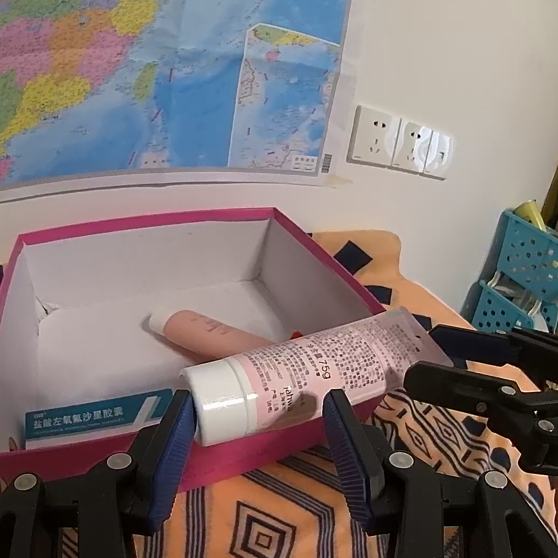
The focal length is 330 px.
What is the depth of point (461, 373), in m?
0.12
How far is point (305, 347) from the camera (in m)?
0.14
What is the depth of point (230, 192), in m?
0.39
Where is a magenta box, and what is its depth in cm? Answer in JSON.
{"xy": [71, 338], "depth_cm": 30.6}
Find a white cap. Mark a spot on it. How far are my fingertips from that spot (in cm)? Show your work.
Where the fingertips would meet: pixel (260, 399), depth ≈ 13.1 cm
White cap: pixel (215, 386), depth ≈ 11.6 cm
Forward = object depth - fingertip depth = 11.6 - 13.1 = -1.5 cm
Right of the fingertips ≈ -1.6 cm
Down from the fingertips ≈ -0.8 cm
Distance = √(forward² + right² + down²) = √((-1.5)² + (-1.6)² + (-0.8)²) = 2.3 cm
